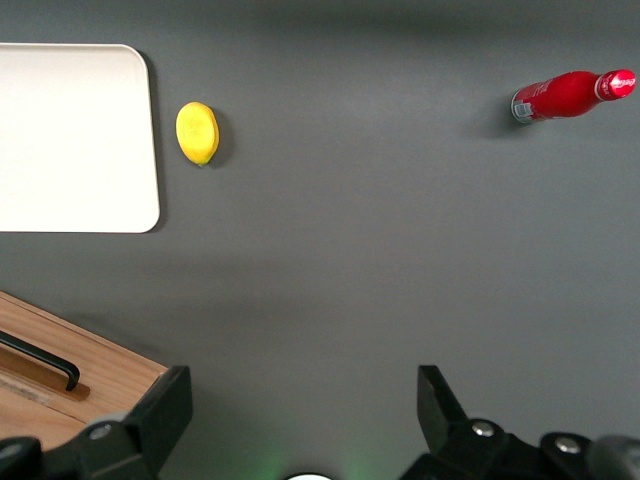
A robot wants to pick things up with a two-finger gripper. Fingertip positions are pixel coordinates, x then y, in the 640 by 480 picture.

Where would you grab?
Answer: [[185, 158], [219, 109]]

